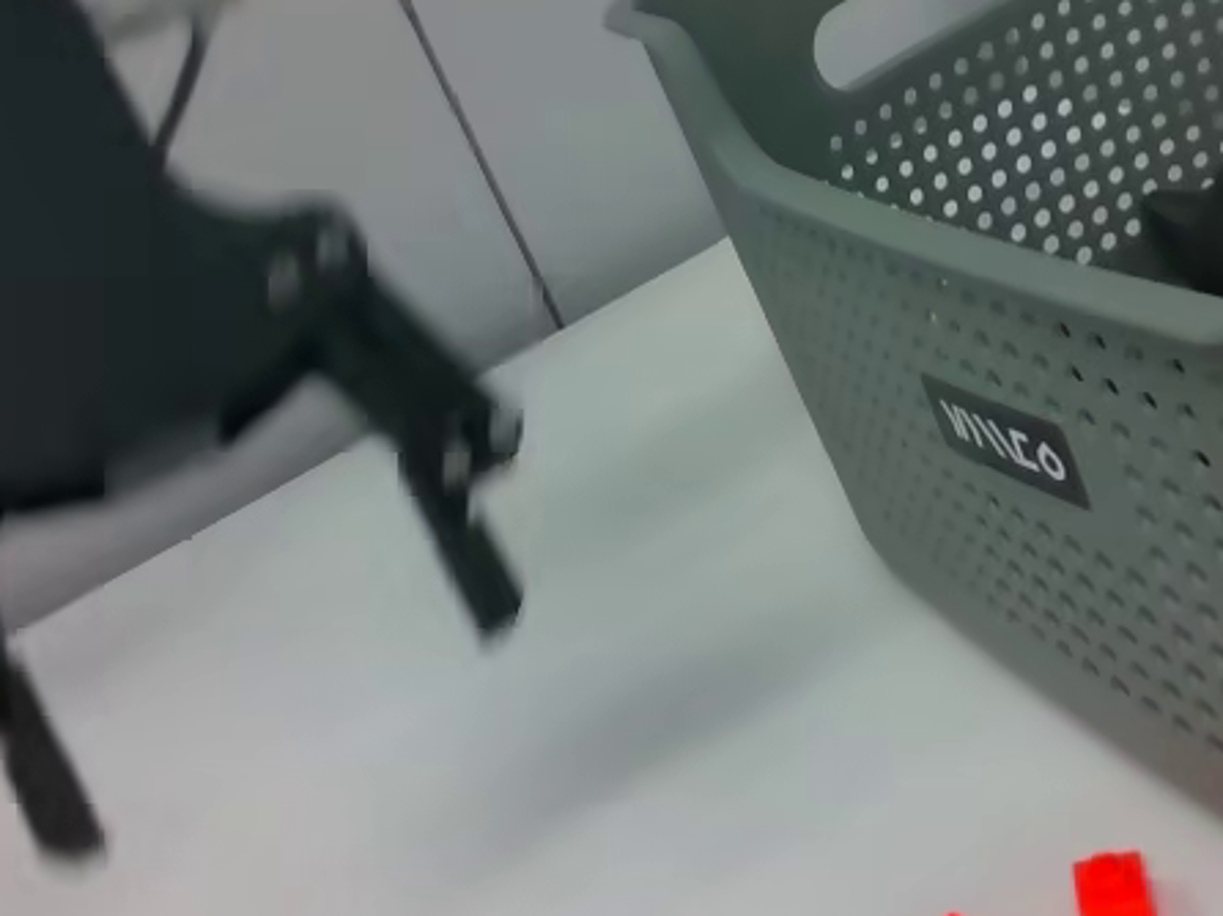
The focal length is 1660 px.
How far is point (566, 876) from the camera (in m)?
0.46
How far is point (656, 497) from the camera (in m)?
0.61
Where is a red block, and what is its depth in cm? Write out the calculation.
Position in the image: (1114, 895)
Edge pixels: (1077, 901), (1150, 889)
Size in pixels = √((1150 - 1077)² + (901 - 889)²) = 74 px
True size ≈ 1.6 cm
Depth = focal length × true size / size in pixels = 1660 × 1.6 / 74 = 35.9 cm
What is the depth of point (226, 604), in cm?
68.4
